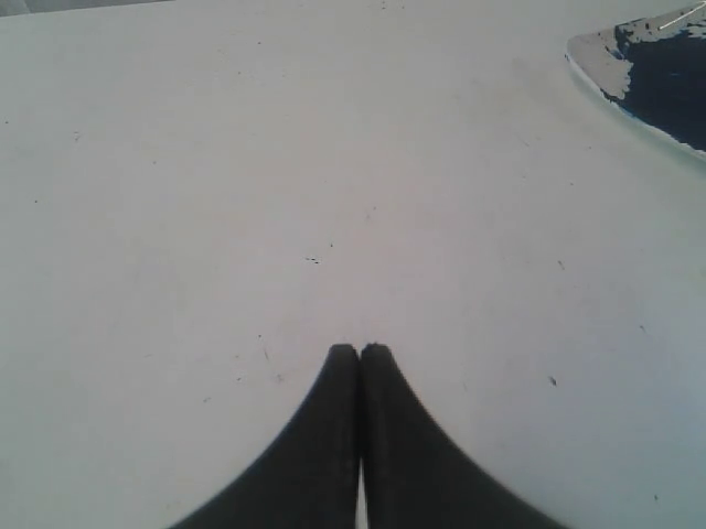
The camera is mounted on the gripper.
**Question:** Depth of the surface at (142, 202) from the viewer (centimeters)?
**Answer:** about 37.9 centimeters

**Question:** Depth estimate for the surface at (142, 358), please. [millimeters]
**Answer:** about 284 millimeters

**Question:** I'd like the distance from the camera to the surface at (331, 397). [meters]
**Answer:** about 0.091 meters

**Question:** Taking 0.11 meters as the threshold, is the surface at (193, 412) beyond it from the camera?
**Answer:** yes

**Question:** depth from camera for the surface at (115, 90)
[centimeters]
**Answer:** about 49.6 centimeters

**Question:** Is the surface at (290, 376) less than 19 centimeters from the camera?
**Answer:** no

